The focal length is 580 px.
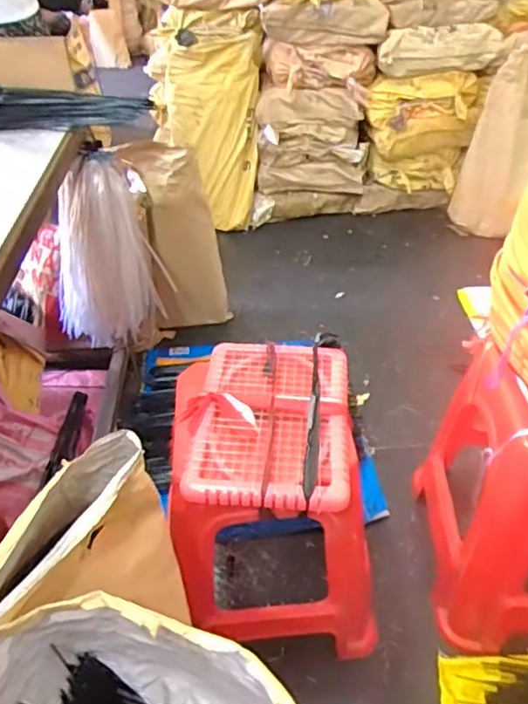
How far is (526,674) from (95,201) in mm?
1223

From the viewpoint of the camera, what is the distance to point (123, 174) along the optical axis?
1300mm

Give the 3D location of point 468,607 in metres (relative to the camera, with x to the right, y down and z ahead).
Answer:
(0.374, 0.467, 1.082)

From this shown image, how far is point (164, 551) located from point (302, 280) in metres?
1.30

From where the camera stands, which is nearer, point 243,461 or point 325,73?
point 243,461

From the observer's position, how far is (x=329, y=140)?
81.51 inches

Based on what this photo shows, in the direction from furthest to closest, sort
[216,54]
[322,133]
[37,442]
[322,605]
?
[322,133] > [216,54] > [37,442] > [322,605]

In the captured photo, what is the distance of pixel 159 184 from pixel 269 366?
59.1 cm

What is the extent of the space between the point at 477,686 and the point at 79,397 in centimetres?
105.6

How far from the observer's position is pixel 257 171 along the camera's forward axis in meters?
2.13

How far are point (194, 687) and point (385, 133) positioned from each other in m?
1.90

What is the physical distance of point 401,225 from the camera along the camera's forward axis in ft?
7.49

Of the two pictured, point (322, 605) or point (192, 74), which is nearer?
point (322, 605)

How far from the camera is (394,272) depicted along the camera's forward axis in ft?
6.58

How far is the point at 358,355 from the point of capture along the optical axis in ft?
5.55

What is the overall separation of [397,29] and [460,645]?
177.0 centimetres

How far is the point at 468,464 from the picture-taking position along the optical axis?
1.34 meters

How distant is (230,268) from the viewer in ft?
6.35

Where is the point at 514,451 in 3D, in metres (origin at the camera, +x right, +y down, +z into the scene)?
(0.386, 0.153, 0.897)

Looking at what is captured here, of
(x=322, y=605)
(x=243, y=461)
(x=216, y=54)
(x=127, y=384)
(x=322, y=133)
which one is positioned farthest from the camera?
(x=322, y=133)

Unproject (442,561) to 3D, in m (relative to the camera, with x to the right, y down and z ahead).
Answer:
(0.346, 0.403, 1.137)

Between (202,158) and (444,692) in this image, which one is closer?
(444,692)

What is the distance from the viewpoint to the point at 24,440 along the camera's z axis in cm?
134.8
